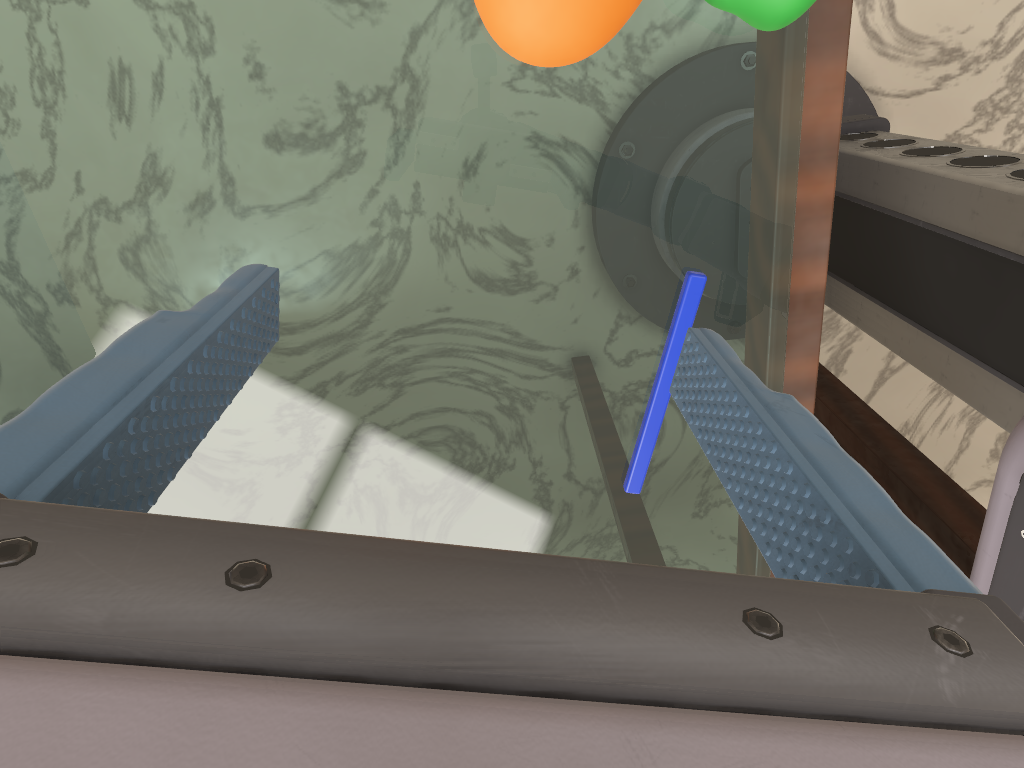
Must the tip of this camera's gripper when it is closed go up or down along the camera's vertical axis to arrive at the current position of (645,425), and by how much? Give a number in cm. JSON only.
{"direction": "down", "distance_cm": 4.2}

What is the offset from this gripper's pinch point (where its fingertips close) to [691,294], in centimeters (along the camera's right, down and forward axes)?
(11.0, -3.4, 15.5)

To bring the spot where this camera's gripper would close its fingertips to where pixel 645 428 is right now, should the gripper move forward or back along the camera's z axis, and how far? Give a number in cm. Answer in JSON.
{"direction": "forward", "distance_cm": 19.3}

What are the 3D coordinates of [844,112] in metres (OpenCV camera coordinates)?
(0.518, -0.423, 1.003)

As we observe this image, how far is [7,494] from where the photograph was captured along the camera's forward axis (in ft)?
0.291

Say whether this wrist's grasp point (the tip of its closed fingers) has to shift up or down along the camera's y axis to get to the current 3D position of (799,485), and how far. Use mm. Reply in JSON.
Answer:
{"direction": "down", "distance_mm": 38}

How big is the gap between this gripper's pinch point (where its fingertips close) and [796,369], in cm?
28.9

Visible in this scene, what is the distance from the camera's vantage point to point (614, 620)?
0.072m

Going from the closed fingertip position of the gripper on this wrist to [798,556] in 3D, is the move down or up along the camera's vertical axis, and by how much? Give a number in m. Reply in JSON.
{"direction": "down", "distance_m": 0.052}

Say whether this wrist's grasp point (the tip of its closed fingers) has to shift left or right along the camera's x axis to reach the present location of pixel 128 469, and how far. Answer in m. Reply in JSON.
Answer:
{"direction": "left", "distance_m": 0.059}

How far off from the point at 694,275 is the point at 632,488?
14.4cm

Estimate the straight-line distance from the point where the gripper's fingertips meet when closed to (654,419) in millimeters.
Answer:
217

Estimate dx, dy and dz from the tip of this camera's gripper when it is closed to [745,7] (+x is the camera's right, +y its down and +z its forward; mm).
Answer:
(108, -144, 67)

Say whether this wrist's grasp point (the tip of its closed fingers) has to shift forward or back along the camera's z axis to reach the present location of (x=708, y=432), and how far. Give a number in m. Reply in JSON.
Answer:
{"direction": "back", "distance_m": 0.025}

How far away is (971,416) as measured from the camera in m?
1.313

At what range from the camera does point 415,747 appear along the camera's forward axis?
2.14 inches

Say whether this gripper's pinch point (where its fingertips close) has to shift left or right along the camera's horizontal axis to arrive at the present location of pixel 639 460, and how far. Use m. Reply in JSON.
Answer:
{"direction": "right", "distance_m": 0.090}

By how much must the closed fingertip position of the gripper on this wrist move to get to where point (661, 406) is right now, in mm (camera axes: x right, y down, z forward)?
(100, 30, 186)
